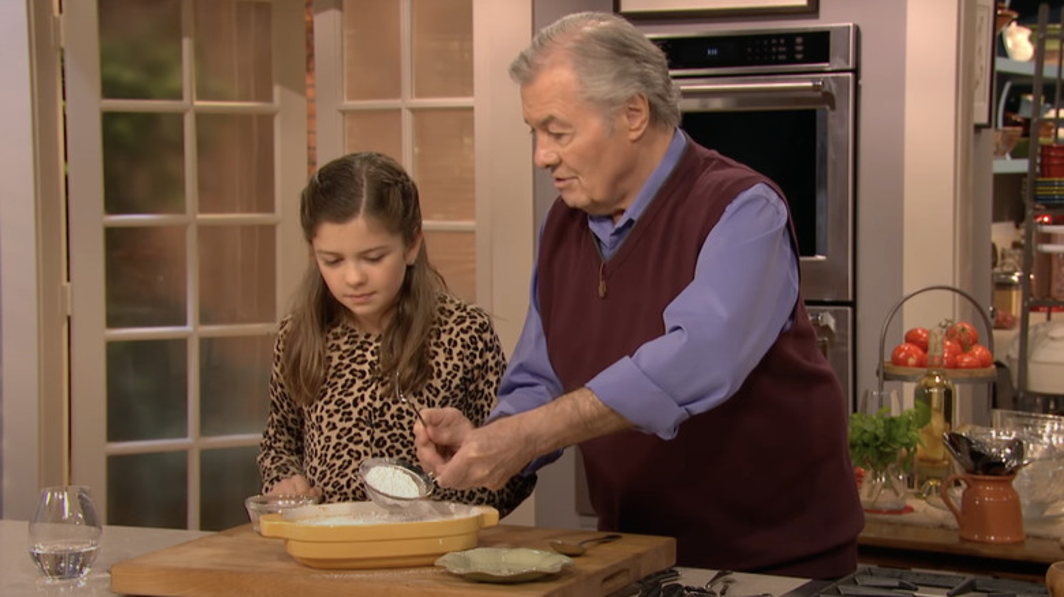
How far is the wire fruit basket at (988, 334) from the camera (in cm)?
306.2
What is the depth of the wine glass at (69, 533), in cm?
173.2
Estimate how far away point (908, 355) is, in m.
3.090
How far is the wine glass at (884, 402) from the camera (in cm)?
288.7
